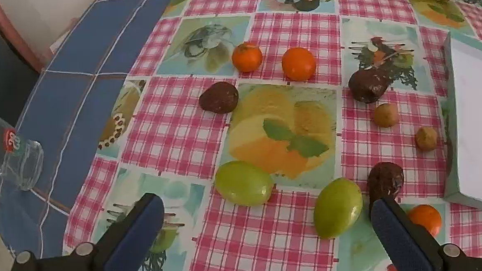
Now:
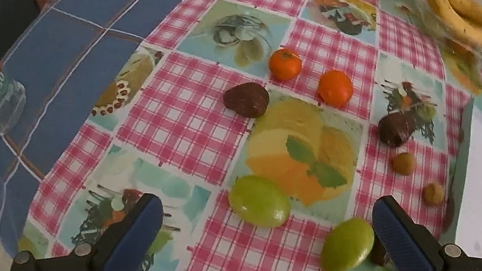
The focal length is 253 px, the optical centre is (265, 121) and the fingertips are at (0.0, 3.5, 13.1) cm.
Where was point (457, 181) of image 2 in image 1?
[450, 119]
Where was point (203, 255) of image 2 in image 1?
[206, 242]
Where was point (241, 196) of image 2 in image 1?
[223, 183]
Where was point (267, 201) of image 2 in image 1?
[247, 182]
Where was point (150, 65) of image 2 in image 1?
[137, 94]
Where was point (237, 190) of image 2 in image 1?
[219, 179]
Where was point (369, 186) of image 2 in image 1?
[353, 146]
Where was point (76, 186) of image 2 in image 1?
[96, 210]
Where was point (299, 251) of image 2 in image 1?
[294, 223]
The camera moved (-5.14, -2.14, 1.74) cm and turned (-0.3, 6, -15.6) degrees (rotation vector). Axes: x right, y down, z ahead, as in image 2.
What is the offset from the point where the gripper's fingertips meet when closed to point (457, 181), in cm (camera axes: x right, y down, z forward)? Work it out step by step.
In image 1: (450, 119)
Lens distortion: too large to triangulate
Depth ≈ 22.8 cm
Right of the camera ≈ 22.5 cm
Down from the camera ≈ 7.0 cm
From the fingertips = (right, down, depth) - fingertips = (22.5, 7.0, 22.8) - (0.0, 3.5, 13.1) = (22.5, 3.5, 9.7) cm
Between the fingers? no
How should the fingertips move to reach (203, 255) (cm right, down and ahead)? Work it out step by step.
In image 1: (206, 242)
Lens distortion: large, but it mostly cancels out here
With the camera's turn undone = (206, 242) rotated by (0.3, -6, 15.6) degrees = (146, 220)
Parallax in x = 146 - 203 = -57 px
Pixels from centre = 146 - 265 = -119 px
Depth = (focal length * move right - pixels from centre * move ahead) / parallax = (253 * (-5.14) - (-119) * 1.74) / (-57) = (-1300.42 - (-207.06)) / (-57) = -1093.36 / (-57) = 19.2 cm
Right of the camera ≈ -5.3 cm
Down from the camera ≈ 11.6 cm
From the fingertips = (right, down, depth) - fingertips = (-5.3, 11.6, 19.2) - (0.0, 3.5, 13.1) = (-5.3, 8.1, 6.1) cm
Between the fingers? no
